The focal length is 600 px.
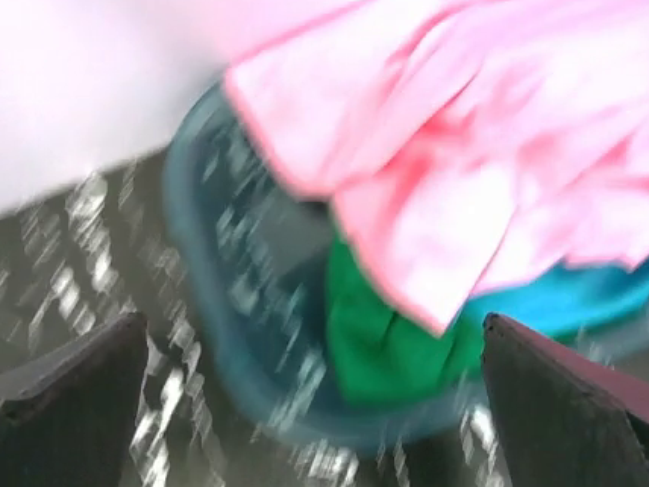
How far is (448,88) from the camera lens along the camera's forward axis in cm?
32.5

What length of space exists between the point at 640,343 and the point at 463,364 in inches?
3.88

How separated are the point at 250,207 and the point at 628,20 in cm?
27.6

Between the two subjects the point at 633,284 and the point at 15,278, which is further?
the point at 15,278

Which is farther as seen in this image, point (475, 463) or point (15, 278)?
point (15, 278)

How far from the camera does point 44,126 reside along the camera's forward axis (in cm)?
39.0

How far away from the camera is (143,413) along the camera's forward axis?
1.445ft

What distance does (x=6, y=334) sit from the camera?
0.464 metres

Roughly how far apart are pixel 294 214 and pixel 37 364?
0.348 m

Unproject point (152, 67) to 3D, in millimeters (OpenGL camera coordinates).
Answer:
(-108, 111, -372)

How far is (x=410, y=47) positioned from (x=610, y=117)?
12.6cm

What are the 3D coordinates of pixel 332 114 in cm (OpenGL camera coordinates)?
(0.5, 8.3, -38.3)

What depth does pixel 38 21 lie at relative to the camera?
0.981 ft

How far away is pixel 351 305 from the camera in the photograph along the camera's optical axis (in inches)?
15.43

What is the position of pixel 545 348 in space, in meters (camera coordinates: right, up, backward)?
(0.043, -0.021, -0.116)

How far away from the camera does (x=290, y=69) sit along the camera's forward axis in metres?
0.382

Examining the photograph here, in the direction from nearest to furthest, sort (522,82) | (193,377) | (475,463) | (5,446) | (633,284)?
(5,446) → (522,82) → (633,284) → (475,463) → (193,377)

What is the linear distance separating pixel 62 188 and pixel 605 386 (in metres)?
0.469

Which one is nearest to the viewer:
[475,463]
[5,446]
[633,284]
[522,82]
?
[5,446]

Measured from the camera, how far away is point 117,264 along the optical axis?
0.464m

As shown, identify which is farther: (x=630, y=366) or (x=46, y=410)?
(x=630, y=366)

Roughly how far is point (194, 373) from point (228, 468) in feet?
0.237

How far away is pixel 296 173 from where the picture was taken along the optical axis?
39.7 cm
